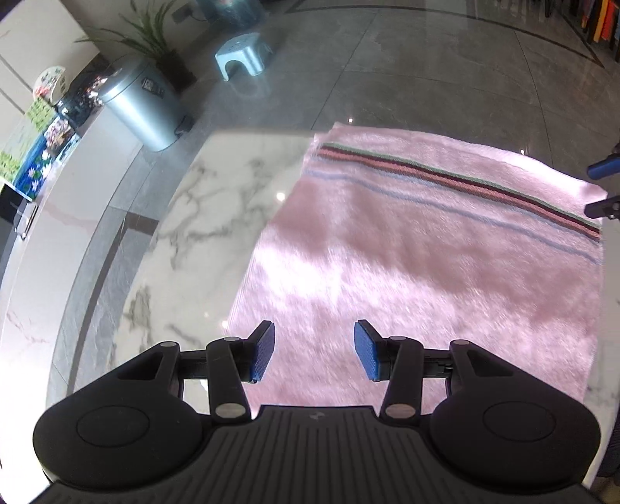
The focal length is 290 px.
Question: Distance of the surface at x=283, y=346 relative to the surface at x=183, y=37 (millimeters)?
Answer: 2006 millimeters

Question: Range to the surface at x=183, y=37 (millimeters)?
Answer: 1294 millimeters

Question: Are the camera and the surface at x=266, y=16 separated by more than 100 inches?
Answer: no

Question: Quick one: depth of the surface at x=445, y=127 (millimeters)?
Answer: 725 millimeters

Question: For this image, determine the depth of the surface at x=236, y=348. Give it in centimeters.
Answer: 9.4 centimeters

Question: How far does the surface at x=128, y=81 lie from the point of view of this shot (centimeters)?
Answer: 73.1 centimeters

